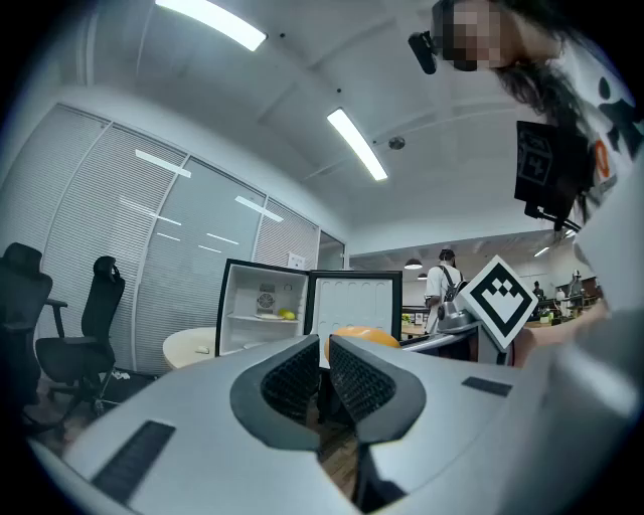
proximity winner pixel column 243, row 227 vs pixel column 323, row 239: Pixel column 243, row 227
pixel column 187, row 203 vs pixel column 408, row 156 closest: Pixel column 187, row 203
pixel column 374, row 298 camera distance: 0.59 m
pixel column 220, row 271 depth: 1.41 m
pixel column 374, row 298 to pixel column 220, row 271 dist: 1.52 m
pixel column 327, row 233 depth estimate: 2.91 m
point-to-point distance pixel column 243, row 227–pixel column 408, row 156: 2.94 m
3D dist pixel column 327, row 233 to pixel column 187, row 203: 2.26 m
